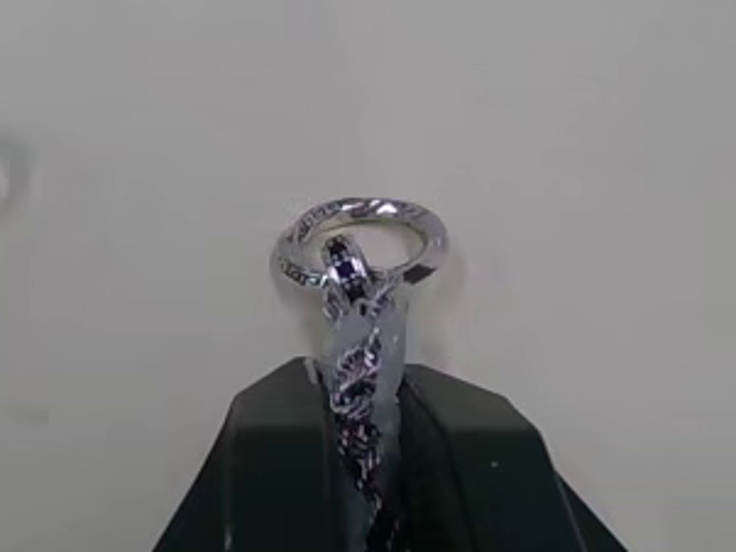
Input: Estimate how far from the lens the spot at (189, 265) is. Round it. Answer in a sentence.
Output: From the viewpoint of this photo, the spot at (189, 265) is 0.11 m away.
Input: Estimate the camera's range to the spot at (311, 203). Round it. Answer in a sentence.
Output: Measured from the camera, the spot at (311, 203) is 0.12 m away.
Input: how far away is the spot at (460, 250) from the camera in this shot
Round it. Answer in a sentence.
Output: From the lens, the spot at (460, 250) is about 0.12 m away.
